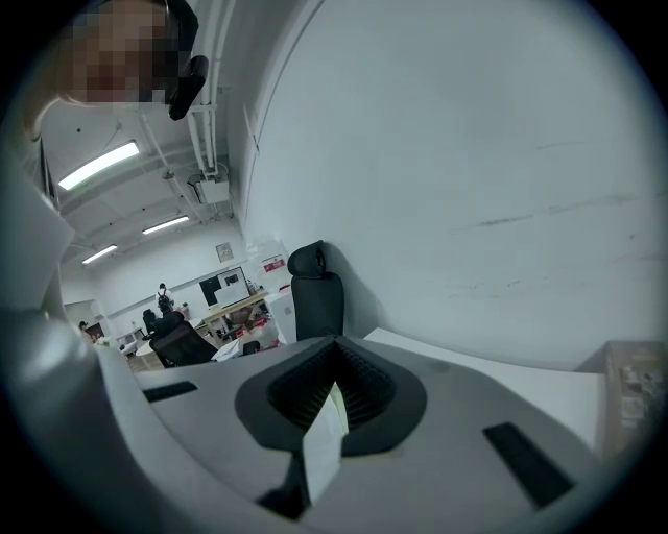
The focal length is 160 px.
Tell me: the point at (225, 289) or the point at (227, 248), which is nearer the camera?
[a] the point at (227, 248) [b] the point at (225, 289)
[b] the point at (225, 289)
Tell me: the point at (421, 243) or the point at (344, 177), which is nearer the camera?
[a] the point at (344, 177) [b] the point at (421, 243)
[b] the point at (421, 243)
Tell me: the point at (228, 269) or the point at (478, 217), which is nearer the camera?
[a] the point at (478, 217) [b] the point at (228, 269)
[a] the point at (478, 217)
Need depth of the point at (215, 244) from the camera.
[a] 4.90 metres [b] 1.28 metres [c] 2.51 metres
[a] 4.90 metres
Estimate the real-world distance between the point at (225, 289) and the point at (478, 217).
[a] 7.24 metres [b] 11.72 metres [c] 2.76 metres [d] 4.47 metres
[c] 2.76 metres
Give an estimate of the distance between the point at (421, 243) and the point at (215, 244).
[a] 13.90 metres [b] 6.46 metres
[b] 6.46 metres
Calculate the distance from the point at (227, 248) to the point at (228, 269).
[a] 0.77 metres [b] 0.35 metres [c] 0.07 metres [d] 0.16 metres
[a] 0.77 metres
